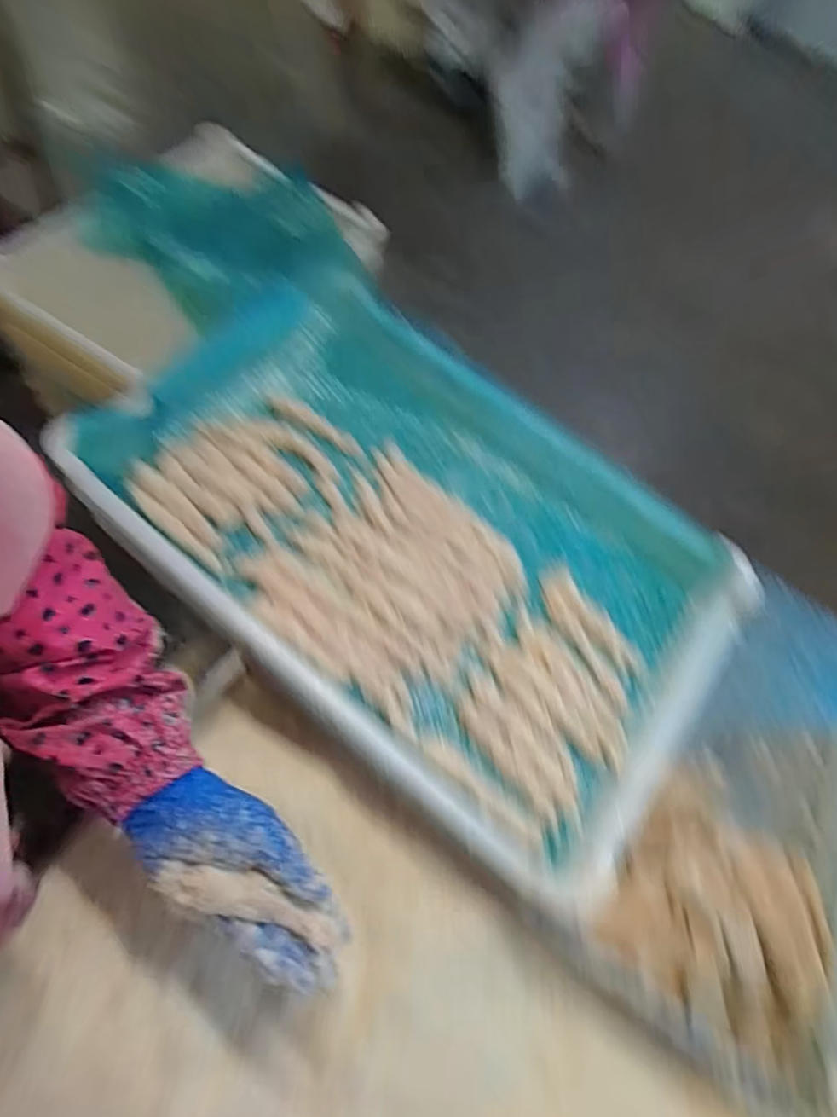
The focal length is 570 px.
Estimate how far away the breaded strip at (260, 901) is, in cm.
34.8
